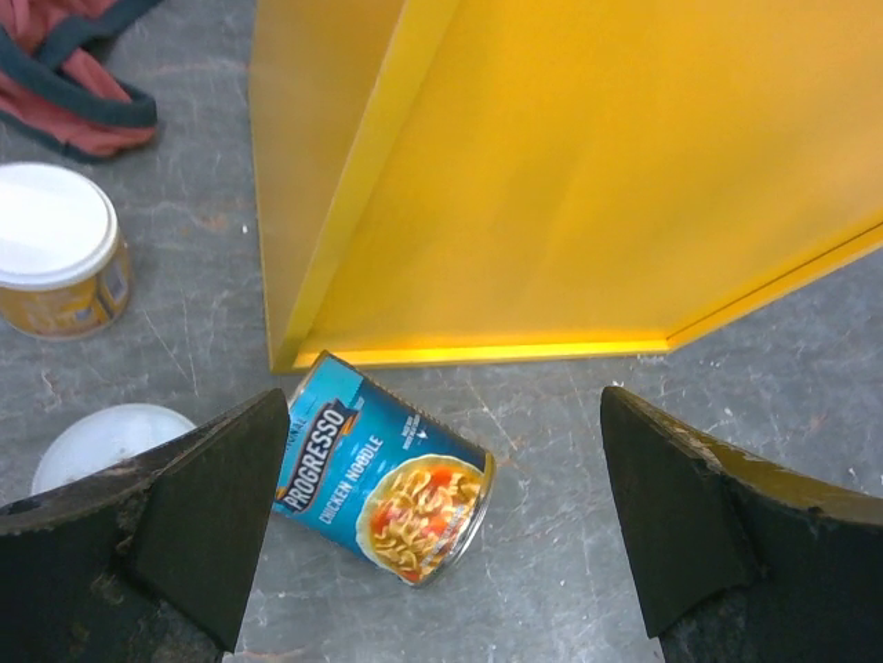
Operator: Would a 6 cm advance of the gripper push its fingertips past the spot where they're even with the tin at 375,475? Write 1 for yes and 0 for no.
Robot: 1
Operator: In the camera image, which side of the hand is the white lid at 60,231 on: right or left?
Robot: left
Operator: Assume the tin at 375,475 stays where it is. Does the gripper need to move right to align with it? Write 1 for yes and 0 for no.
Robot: 0
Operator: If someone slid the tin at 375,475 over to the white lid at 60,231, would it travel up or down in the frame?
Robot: up
